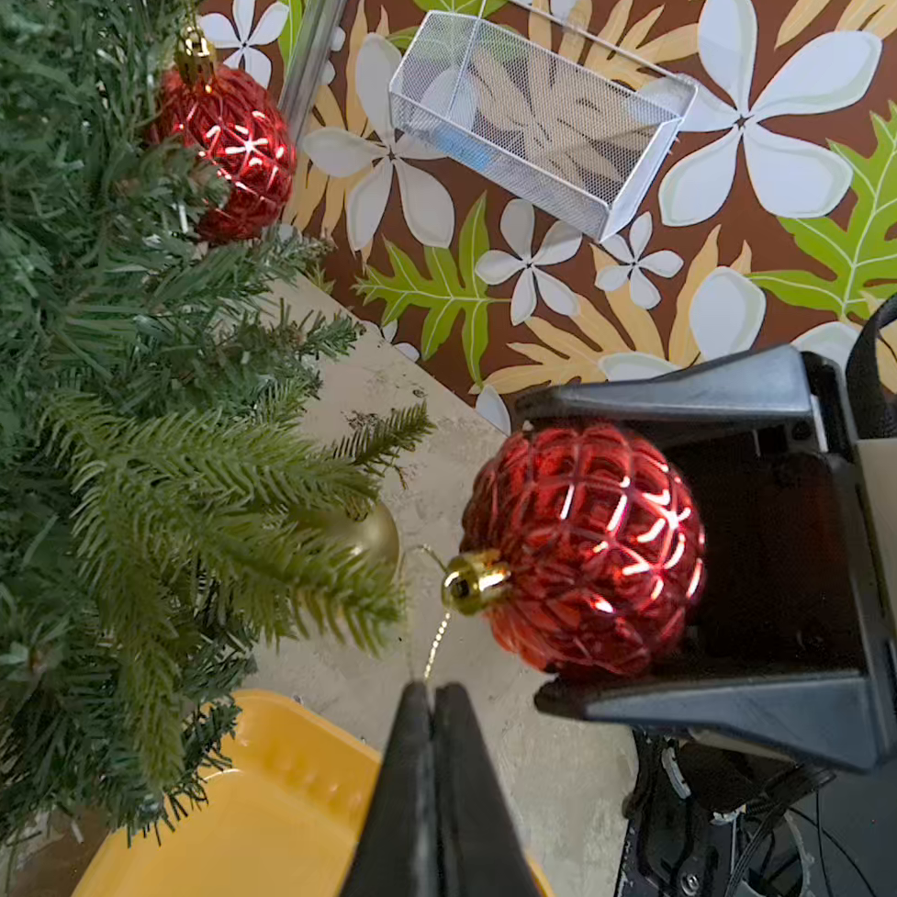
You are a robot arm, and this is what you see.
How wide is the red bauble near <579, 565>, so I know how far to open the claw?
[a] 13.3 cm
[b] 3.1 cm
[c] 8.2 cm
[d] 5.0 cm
d
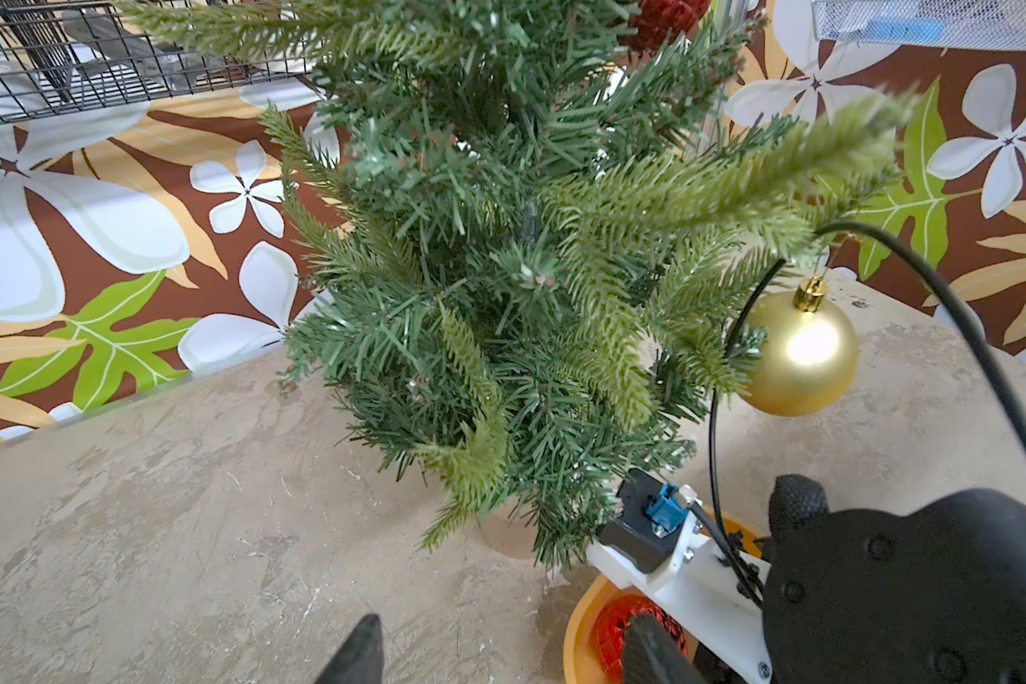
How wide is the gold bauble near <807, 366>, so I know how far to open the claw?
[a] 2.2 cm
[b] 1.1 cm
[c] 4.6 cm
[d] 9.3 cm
c
